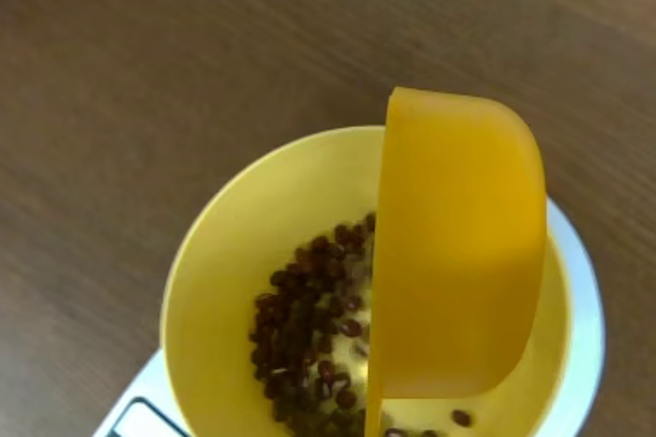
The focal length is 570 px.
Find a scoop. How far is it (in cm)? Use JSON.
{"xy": [460, 236], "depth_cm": 10.2}
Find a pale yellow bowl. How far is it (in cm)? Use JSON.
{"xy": [306, 189], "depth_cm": 19.8}
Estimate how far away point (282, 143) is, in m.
0.285
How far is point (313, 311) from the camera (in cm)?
20.6
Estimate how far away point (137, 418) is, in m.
0.225
